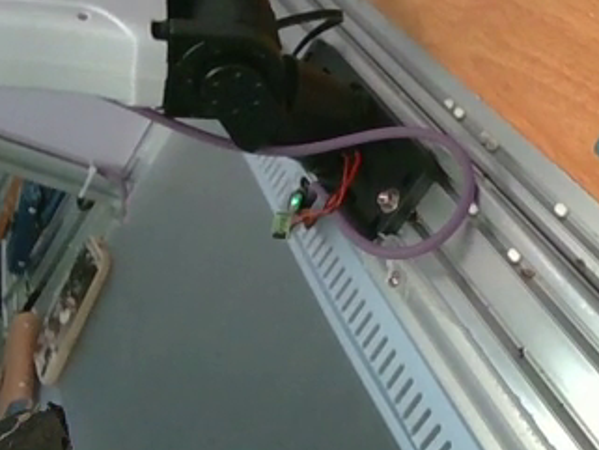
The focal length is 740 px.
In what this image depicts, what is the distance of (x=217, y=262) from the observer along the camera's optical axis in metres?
0.61

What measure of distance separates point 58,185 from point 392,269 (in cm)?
47.9

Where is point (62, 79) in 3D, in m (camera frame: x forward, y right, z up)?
(0.396, -0.121, 0.076)

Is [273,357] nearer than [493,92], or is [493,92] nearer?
[493,92]

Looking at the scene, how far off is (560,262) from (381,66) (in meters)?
0.22

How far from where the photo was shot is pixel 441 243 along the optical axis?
1.345 ft

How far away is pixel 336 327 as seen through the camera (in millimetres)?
466

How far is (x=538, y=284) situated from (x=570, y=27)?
14.2cm

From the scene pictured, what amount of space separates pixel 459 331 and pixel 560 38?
0.17 metres

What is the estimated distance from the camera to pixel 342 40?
561 millimetres

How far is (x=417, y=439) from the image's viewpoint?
38.6 centimetres

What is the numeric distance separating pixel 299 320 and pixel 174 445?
163 millimetres

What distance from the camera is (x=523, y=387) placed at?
34.2 cm

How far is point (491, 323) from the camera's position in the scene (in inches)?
14.64

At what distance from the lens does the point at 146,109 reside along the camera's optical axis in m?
0.43

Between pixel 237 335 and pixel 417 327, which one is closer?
pixel 417 327

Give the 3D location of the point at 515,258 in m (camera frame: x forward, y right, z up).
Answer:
(0.371, 0.112, -0.018)

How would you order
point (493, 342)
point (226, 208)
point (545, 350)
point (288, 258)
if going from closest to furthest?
point (545, 350), point (493, 342), point (288, 258), point (226, 208)

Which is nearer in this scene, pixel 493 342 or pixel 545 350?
pixel 545 350

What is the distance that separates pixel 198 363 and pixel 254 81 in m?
0.26

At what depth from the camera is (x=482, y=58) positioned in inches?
16.88

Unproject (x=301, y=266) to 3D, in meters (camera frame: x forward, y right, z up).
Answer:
(0.515, 0.003, -0.028)

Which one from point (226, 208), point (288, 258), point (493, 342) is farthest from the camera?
point (226, 208)
